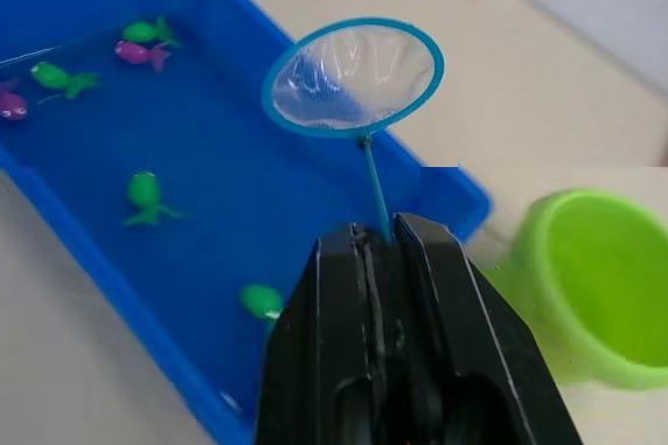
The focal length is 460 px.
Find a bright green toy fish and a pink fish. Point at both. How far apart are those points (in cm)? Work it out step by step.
Bright green toy fish: pixel (141, 32), depth ≈ 37.0 cm
Pink fish: pixel (9, 105), depth ≈ 30.9 cm
Gap across the image ≈ 9.7 cm
Depth gap = 37.0 - 30.9 = 6.1 cm
Total distance = sqrt(gap across the image^2 + depth gap^2) = sqrt(9.7^2 + 6.1^2) = 11.5 cm
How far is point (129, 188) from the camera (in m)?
0.309
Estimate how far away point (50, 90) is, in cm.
33.2
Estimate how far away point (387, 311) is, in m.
0.067
